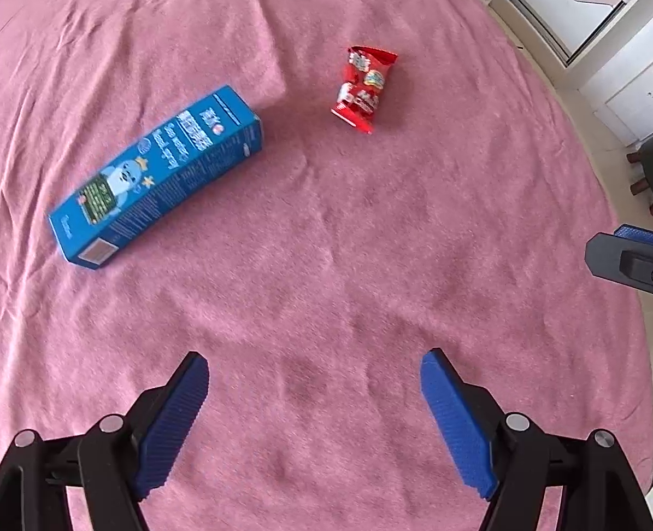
viewer distance to point (315, 18) (millimeters):
299
estimated 3D distance, point (119, 298) to point (462, 487) (millimeters):
321
point (544, 447) compared to point (301, 195), nearer:
point (544, 447)
closer to camera (point (507, 233) vs point (462, 487)):
point (462, 487)
sensor-to-point (119, 298) distance (millimeters):
229
